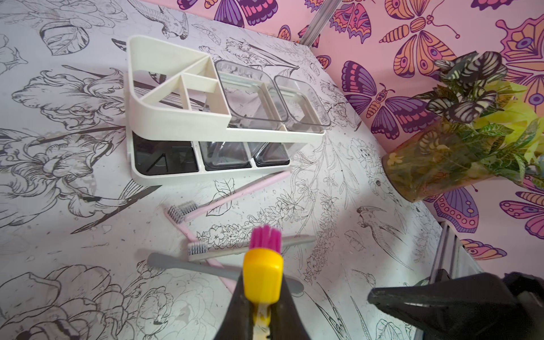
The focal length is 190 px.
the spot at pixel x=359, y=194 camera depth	410 millimeters
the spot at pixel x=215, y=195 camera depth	245 millimeters
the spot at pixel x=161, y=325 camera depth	162 millimeters
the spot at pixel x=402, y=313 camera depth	144 millimeters
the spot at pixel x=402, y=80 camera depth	570 millimeters
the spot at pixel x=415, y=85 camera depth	550 millimeters
